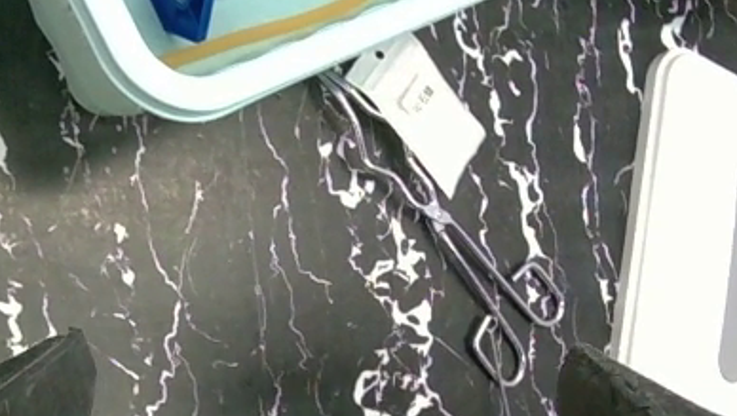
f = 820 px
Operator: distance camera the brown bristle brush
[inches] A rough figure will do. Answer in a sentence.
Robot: I'd need a view that shows the brown bristle brush, and this one doesn't.
